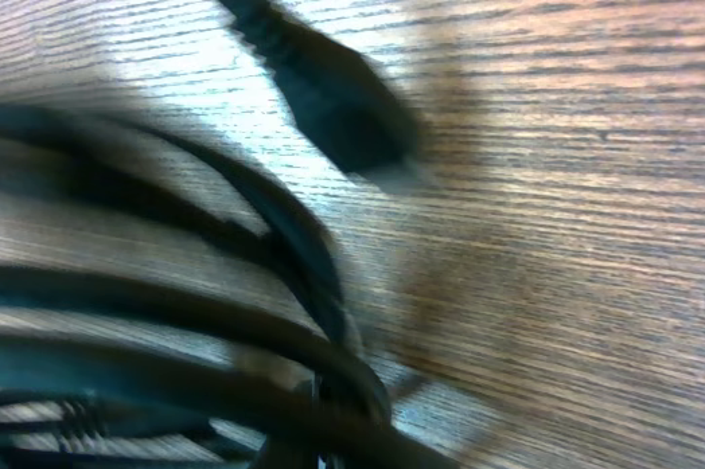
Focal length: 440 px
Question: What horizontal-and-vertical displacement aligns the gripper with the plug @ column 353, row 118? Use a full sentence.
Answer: To face the plug @ column 353, row 118 head-on, the hand should translate 0.2 inches right and 2.1 inches up.

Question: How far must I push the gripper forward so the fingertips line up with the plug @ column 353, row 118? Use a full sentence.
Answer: Looking down the gripper's axis, the fingertips are behind the plug @ column 353, row 118 by 1.4 inches.

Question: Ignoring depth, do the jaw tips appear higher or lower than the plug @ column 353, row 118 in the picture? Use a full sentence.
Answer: In the picture, the jaw tips appear lower than the plug @ column 353, row 118.

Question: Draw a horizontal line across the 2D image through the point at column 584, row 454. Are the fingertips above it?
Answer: Yes.

